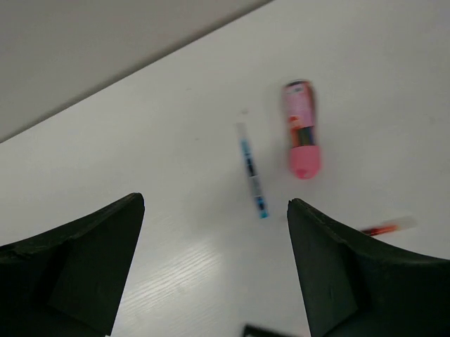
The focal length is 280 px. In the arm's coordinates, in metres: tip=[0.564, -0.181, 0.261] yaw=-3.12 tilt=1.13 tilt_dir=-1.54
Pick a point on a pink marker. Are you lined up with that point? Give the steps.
Pink marker: pixel (299, 94)
Going straight down, the gripper lands at: (225, 225)
Error right in the image: about 0.104 m
Error up in the image: about 0.178 m
Image right, in the arm's axes = (cos(yaw), sin(yaw)) = (cos(-3.12), sin(-3.12)) = (-1.000, -0.022)
Image up, in the arm's axes = (-sin(yaw), cos(yaw)) = (0.022, -1.000)
Move = error right * image right + error up * image up = 0.104 * (-1.000, -0.022) + 0.178 * (0.022, -1.000) = (-0.100, -0.180) m
Goal = tip + move = (0.564, -0.181) + (-0.100, -0.180) = (0.464, -0.361) m
Length of the move = sqrt((-0.100)^2 + (-0.180)^2) = 0.206 m
Lined up (within 0.02 m)? 0.206 >= 0.02, so no
